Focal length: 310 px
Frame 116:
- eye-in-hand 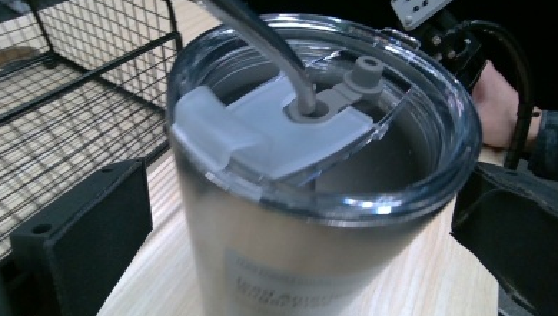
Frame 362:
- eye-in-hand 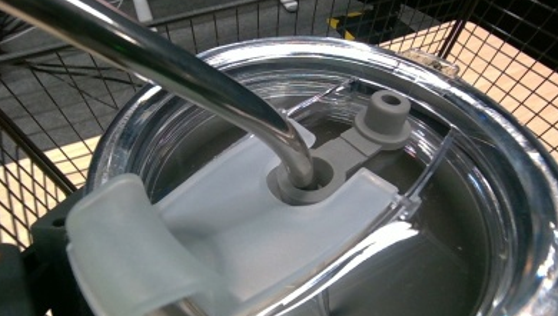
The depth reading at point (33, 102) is 117.6 cm.
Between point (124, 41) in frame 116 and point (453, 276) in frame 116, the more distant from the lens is point (124, 41) in frame 116.
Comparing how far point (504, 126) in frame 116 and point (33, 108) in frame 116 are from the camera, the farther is point (504, 126) in frame 116.
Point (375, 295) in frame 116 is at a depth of 21.6 cm.
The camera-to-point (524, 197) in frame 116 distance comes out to 6.8 cm.
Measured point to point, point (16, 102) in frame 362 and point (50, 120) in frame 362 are 17.0 cm apart.
